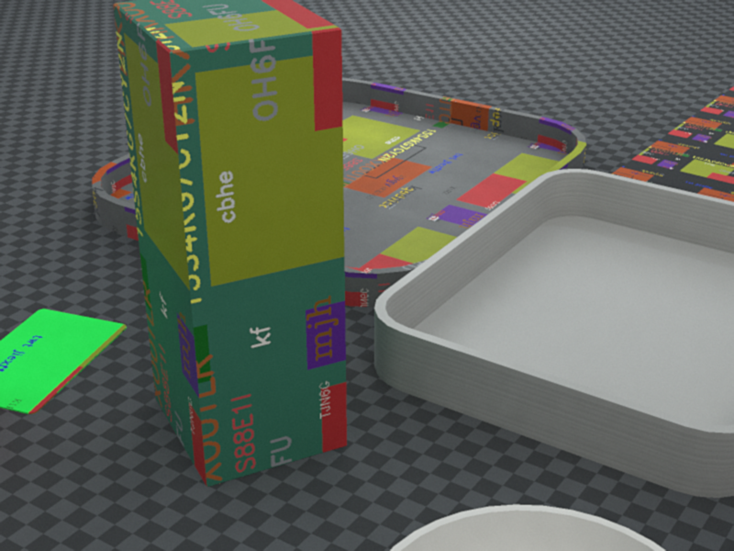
Input: Is the card at (x=49, y=356) out past 90 cm from the camera?
Output: No.
Input: the depth at pixel (x=410, y=187) in cm?
Output: 74.8
Input: Report the depth value at the box at (x=239, y=224). Give it in cm.
Output: 42.9
